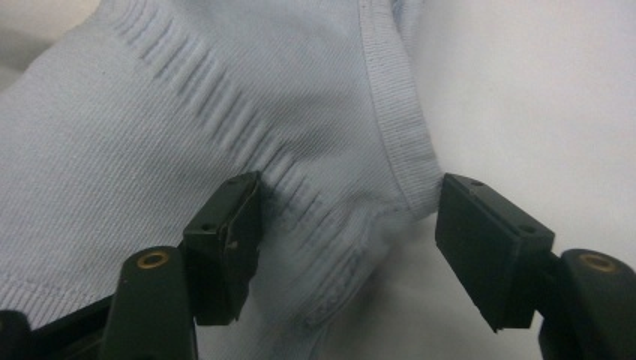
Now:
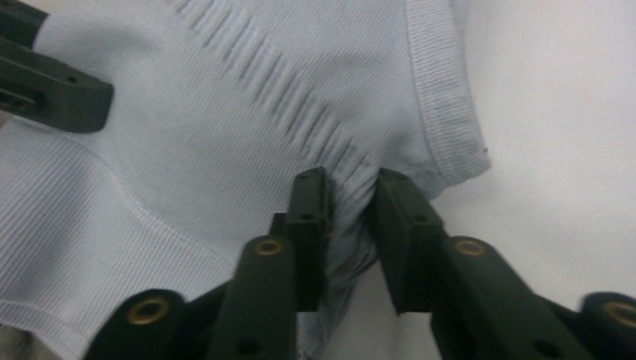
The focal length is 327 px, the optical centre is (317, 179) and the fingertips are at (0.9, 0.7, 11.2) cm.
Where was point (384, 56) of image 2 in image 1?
[346, 95]
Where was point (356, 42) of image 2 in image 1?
[318, 82]
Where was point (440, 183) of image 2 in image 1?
[408, 219]
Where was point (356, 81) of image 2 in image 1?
[317, 120]
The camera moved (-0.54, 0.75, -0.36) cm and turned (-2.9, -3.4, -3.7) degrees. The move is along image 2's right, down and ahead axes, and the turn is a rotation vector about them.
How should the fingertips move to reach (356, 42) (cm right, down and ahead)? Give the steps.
In image 1: (318, 82)
Lens distortion: small
With the camera's turn undone = (318, 82) rotated by (2.9, 3.4, 3.7) degrees = (345, 64)
Shift in y = 64 - 42 = 22 px
Pixels from centre = 64 - 179 = -115 px
Depth = (focal length * move down - pixels from centre * move ahead) / shift = (327 * 0.75 - (-115) * (-0.36)) / 22 = (245.25 - 41.4) / 22 = 203.85 / 22 = 9.3 cm
Right of the camera = (x - centre x) * depth / focal length = (356 - 317) * 9.3 / 327 = 1.1 cm
Down from the camera = (y - centre y) * depth / focal length = (42 - 179) * 9.3 / 327 = -3.9 cm
Offset = (right, down, depth) - fingertips = (1.1, -3.9, 9.3) - (0.9, 0.7, 11.2) = (0.2, -4.6, -1.9) cm
Would closing now pinch that exact spot? no
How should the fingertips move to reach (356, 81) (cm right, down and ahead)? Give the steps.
In image 1: (317, 120)
Lens distortion: small
With the camera's turn undone = (317, 120) rotated by (2.9, 3.4, 3.7) degrees = (341, 103)
Shift in y = 103 - 81 = 22 px
Pixels from centre = 103 - 179 = -76 px
Depth = (focal length * move down - pixels from centre * move ahead) / shift = (327 * 0.75 - (-76) * (-0.36)) / 22 = (245.25 - 27.36) / 22 = 217.89 / 22 = 9.9 cm
Right of the camera = (x - centre x) * depth / focal length = (356 - 317) * 9.9 / 327 = 1.2 cm
Down from the camera = (y - centre y) * depth / focal length = (81 - 179) * 9.9 / 327 = -3.0 cm
Offset = (right, down, depth) - fingertips = (1.2, -3.0, 9.9) - (0.9, 0.7, 11.2) = (0.3, -3.7, -1.3) cm
Would closing now pinch that exact spot? no
